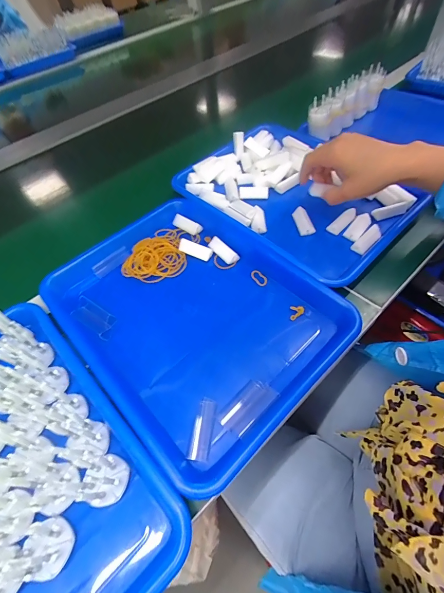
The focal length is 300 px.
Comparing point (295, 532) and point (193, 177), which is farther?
point (193, 177)

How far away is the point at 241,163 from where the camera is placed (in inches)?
20.61

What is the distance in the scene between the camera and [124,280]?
16.00 inches

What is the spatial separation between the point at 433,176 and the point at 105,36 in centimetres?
148.9

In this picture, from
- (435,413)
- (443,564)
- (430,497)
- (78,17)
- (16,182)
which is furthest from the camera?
(16,182)

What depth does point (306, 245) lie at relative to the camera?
41.7 cm

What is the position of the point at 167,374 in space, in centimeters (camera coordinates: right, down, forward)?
(-6.3, 8.9, 33.7)

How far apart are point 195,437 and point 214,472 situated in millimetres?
41

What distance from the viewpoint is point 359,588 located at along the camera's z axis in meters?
0.29

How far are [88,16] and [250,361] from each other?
1574 mm

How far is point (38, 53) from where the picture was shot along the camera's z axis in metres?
1.01

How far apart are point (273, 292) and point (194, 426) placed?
182 millimetres

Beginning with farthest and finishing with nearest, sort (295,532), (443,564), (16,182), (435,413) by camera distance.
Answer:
(16,182) → (295,532) → (435,413) → (443,564)

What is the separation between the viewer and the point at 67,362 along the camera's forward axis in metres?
0.32

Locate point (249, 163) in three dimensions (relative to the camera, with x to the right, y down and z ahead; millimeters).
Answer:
(47, -231, 514)

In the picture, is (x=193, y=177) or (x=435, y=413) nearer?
(x=435, y=413)

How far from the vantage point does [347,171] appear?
341 mm

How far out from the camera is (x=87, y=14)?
118.6cm

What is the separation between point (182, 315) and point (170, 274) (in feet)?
0.20

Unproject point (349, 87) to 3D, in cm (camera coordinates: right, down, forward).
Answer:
(23.5, -38.6, 54.5)

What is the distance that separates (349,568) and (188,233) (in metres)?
0.44

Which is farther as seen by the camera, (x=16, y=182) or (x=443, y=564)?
(x=16, y=182)

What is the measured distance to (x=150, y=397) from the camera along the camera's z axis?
12.24 inches
